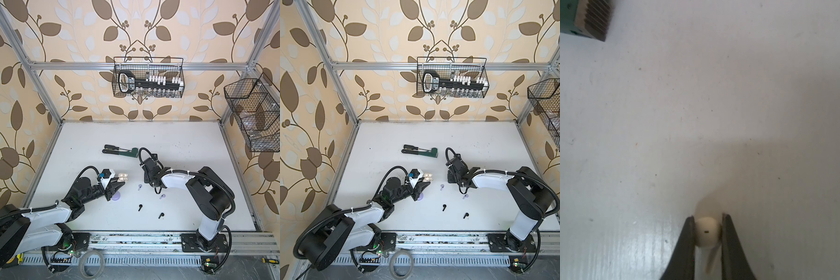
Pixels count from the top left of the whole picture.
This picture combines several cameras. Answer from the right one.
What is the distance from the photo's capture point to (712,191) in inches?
4.06

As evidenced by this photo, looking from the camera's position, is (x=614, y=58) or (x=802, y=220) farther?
(x=614, y=58)

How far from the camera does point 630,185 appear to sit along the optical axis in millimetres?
108

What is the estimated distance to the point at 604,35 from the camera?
0.396ft

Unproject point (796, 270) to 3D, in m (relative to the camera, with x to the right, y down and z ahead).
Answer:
(0.058, 0.073, 0.094)

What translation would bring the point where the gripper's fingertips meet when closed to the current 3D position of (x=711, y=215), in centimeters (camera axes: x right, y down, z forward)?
(0.3, -0.3, 0.6)

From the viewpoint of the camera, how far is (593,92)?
4.62 inches

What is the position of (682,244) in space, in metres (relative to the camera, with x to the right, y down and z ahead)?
(-0.008, 0.044, 0.073)

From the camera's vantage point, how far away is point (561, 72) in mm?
123

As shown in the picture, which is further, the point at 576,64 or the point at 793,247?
the point at 576,64

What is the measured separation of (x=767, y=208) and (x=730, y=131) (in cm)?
5.1

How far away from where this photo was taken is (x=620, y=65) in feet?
0.385

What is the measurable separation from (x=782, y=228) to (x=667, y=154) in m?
0.085

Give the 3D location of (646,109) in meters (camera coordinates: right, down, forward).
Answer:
(-0.037, -0.021, 0.111)

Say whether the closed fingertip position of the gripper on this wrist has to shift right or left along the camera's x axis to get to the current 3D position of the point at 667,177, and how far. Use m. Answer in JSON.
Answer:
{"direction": "left", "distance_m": 0.025}

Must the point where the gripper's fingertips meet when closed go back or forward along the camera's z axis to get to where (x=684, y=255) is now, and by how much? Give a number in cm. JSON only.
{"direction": "back", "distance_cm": 2.9}

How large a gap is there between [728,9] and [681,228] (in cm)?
14.7

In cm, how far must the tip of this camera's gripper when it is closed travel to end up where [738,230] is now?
2.2

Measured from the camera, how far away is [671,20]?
0.116 m

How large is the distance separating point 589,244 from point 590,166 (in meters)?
0.048

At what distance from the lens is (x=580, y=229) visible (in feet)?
0.357

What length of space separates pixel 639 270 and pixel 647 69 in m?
0.126

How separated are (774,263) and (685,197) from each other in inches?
2.58

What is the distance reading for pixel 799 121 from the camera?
0.100m
